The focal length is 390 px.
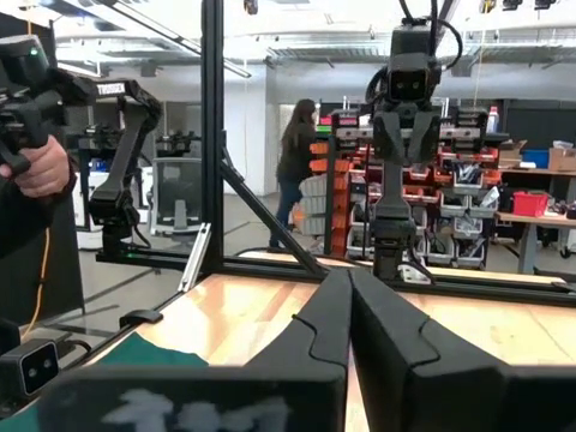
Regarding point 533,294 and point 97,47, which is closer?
point 533,294

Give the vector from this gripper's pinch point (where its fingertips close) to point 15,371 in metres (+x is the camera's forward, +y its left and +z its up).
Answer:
(0.291, 0.288, -0.136)

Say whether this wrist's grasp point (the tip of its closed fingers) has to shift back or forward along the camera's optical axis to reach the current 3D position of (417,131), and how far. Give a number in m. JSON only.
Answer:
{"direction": "forward", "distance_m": 0.330}

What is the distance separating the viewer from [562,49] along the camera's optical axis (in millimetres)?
4283

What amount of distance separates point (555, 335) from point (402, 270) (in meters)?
0.282

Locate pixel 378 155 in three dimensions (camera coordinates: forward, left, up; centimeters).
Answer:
(47.4, -11.2, 7.4)

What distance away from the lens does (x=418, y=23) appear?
49.1cm

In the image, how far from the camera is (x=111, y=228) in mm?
891

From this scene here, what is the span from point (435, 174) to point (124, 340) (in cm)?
211.7

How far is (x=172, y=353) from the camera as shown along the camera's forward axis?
484 mm

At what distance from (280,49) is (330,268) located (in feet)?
15.454

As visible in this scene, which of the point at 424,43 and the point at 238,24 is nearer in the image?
the point at 424,43

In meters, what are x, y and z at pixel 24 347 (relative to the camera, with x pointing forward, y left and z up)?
(0.423, 0.278, -0.139)

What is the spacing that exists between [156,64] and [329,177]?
330.8 cm

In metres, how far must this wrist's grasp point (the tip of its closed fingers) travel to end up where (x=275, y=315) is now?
0.538

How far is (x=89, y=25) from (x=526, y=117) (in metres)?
5.169

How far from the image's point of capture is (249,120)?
5051 millimetres

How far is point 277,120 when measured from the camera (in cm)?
508.3

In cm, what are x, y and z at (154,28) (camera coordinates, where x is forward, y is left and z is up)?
(438.4, 147.7, 208.2)

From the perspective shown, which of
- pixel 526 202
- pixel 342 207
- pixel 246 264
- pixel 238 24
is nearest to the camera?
pixel 246 264

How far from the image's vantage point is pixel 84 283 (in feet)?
9.694

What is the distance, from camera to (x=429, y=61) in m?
0.449

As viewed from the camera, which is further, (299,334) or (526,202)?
(526,202)

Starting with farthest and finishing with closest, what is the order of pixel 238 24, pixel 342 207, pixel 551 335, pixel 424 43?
1. pixel 238 24
2. pixel 342 207
3. pixel 551 335
4. pixel 424 43

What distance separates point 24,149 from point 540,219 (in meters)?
2.427

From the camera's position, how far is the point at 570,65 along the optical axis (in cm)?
427.8

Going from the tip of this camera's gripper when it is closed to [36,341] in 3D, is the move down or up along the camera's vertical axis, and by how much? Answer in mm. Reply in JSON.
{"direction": "down", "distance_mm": 117}
